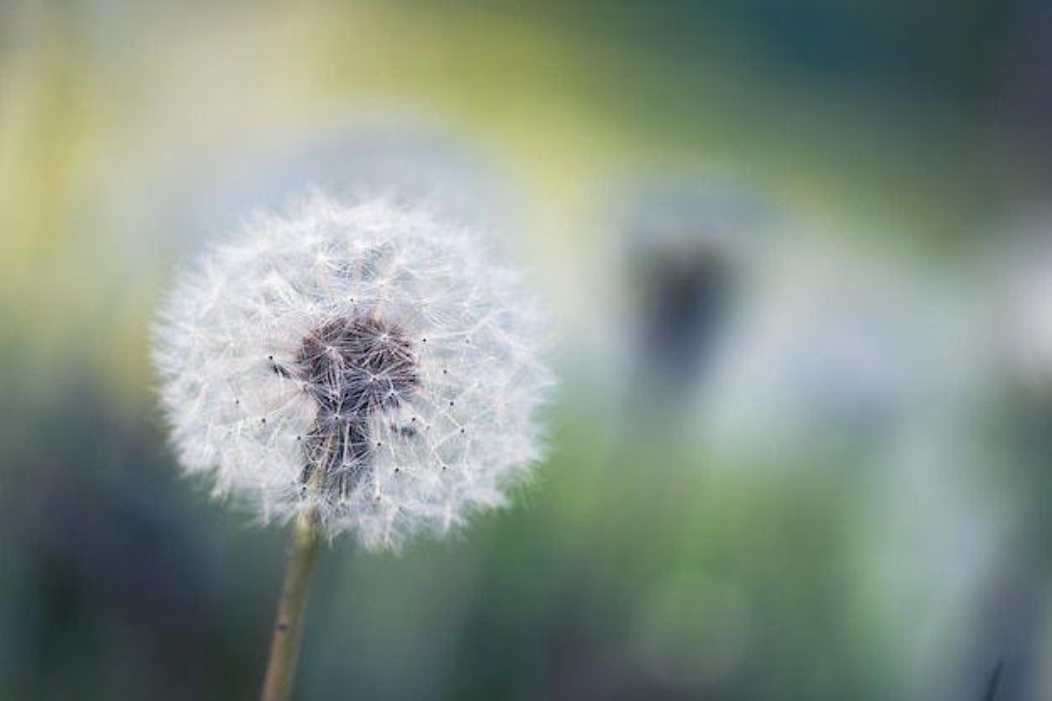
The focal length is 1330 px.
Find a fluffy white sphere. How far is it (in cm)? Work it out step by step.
Pixel: (355, 370)
Endpoints: (157, 330), (536, 407)
Size in the image = √((536 - 157)² + (407 - 330)²) = 387 px
Physical size ≈ 4.5 cm
Depth = focal length × physical size / size in the image = 1330 × 4.5 / 387 = 15.5 cm
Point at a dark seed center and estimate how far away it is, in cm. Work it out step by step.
Pixel: (350, 394)
Endpoints: (326, 493), (370, 315)
Size in the image = √((370 - 326)² + (493 - 315)²) = 183 px
Physical size ≈ 2.0 cm
Depth = focal length × physical size / size in the image = 1330 × 2.0 / 183 = 14.5 cm
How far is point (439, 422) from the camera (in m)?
0.153
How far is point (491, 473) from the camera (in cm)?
15.8
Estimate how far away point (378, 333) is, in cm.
15.0
